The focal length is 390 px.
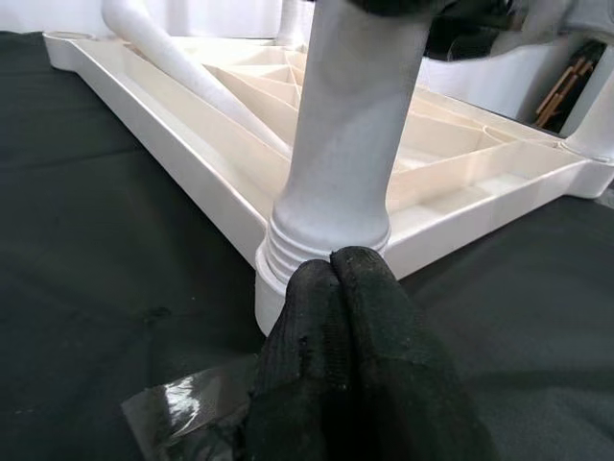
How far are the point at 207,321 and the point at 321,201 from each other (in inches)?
3.39

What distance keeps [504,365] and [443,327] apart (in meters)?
0.031

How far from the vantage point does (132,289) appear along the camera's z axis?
18.0cm

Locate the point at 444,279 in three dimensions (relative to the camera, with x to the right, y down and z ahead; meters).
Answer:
(0.076, 0.031, 0.225)

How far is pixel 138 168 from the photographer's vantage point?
0.905ft

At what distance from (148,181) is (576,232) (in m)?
0.324

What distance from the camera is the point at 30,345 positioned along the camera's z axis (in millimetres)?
148

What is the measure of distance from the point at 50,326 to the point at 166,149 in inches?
5.11

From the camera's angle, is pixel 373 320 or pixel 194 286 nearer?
pixel 373 320

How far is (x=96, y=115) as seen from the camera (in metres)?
0.343

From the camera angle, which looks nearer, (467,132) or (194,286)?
(194,286)

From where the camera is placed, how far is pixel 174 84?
0.332m

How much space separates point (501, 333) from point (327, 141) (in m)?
0.150

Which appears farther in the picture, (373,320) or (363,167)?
(363,167)

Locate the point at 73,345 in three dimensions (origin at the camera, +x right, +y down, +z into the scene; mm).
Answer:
(-92, 46, 151)

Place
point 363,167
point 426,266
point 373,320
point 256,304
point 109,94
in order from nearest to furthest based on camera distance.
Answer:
point 373,320, point 363,167, point 256,304, point 426,266, point 109,94

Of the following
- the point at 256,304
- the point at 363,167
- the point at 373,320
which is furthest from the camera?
the point at 256,304

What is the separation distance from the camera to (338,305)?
0.239ft

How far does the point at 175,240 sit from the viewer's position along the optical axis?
0.702 feet

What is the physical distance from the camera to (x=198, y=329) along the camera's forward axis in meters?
0.166

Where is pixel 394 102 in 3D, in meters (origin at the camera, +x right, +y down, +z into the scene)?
(0.022, -0.033, 0.104)

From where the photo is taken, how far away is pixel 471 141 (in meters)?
0.373

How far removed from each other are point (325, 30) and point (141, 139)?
23.7cm
